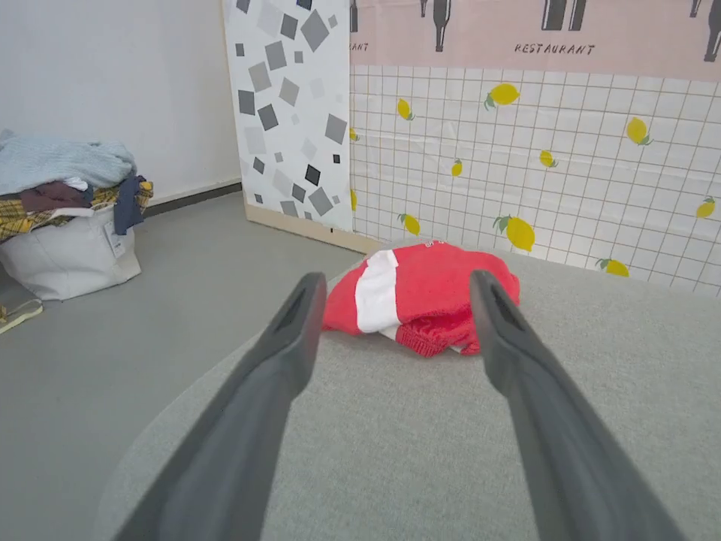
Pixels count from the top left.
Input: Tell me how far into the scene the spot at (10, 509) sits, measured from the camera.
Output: Maybe 61.1 centimeters.
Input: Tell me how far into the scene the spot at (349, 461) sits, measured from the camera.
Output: Maybe 25.5 centimeters.
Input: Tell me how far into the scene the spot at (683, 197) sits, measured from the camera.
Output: Maybe 76.4 centimeters.
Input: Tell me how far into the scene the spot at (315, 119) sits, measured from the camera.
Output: Maybe 121.0 centimeters.
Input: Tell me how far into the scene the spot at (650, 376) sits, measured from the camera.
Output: Maybe 29.6 centimeters.
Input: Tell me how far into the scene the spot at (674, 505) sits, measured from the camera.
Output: Maybe 20.9 centimeters.
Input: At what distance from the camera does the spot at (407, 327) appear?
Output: Roughly 33.1 centimeters from the viewpoint.
